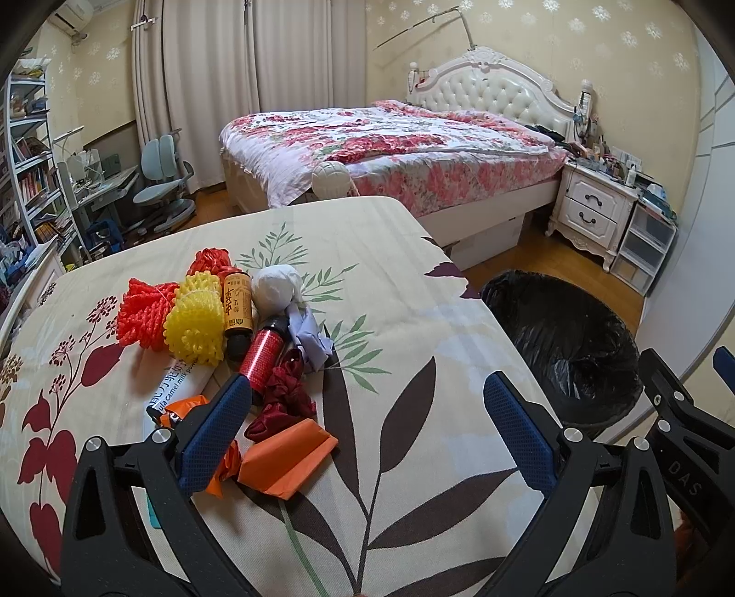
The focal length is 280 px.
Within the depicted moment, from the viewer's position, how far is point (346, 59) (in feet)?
7.79

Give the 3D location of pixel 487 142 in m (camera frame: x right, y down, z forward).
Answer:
(0.513, -0.665, 1.016)

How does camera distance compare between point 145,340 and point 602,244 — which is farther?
point 602,244

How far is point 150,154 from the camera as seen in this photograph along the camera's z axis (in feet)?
5.44

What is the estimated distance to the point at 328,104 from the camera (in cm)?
262.5

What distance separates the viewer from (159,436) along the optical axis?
60 mm

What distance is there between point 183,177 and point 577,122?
3271 millimetres

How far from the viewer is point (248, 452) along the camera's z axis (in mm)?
131

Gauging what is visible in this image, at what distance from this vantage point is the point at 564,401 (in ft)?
1.09

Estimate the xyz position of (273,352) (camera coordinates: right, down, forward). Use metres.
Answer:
(-0.067, 0.039, 0.191)

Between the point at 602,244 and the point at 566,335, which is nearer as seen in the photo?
the point at 566,335

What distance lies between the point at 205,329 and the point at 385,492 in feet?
0.51

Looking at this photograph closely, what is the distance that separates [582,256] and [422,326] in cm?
191.1

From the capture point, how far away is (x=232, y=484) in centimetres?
13.2

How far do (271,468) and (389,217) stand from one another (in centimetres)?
34.7

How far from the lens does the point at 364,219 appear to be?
0.39 metres

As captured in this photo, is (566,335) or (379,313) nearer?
(379,313)

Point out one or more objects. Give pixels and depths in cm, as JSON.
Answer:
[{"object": "floral bed", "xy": [391, 147], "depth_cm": 78.0}, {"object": "white paper ball", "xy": [277, 285], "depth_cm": 21.1}, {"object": "white packet", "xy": [177, 384], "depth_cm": 15.6}, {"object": "leaf-print table", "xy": [404, 331], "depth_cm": 23.2}, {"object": "white nightstand", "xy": [595, 209], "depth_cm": 128.8}, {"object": "bin", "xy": [565, 342], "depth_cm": 38.5}]
